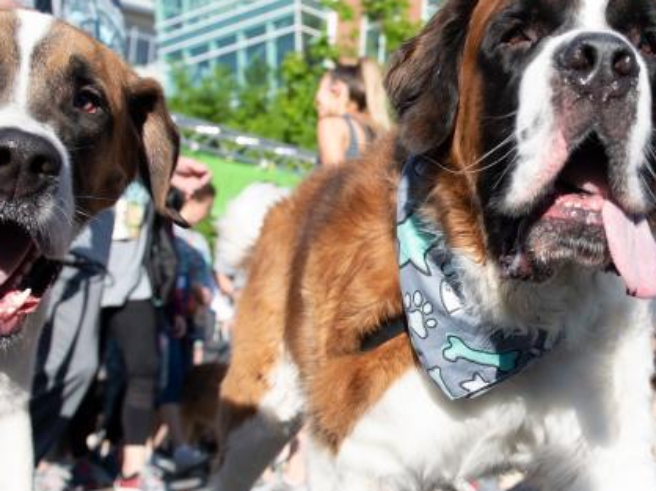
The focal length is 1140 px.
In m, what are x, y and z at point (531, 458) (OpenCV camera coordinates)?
(0.43, 0.45, 2.40)

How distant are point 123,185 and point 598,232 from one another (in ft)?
4.09

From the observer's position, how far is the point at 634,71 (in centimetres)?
218

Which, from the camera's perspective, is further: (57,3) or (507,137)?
(57,3)

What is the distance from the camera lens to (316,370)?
2.69 metres

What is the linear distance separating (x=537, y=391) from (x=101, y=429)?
7909 millimetres

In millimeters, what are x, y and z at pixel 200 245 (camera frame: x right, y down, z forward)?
(-1033, 0, 9410)

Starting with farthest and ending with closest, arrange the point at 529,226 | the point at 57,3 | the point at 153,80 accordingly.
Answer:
1. the point at 57,3
2. the point at 153,80
3. the point at 529,226

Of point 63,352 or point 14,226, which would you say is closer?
point 14,226

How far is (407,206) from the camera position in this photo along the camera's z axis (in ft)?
8.23

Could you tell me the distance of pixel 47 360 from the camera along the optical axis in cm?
404

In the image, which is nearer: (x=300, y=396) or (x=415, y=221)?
(x=415, y=221)

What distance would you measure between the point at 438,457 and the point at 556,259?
480 mm

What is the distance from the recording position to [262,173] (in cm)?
1550

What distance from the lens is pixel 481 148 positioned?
7.83 feet

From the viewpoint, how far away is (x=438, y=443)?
2.32 metres

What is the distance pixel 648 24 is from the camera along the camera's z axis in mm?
2419

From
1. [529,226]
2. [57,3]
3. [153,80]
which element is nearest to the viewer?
[529,226]

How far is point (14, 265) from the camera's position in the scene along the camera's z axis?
239 centimetres

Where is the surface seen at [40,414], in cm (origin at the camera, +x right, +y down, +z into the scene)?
(-100, 59, 408)

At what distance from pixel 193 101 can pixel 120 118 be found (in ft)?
96.5

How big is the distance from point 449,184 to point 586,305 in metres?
0.40

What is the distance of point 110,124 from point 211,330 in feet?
28.0
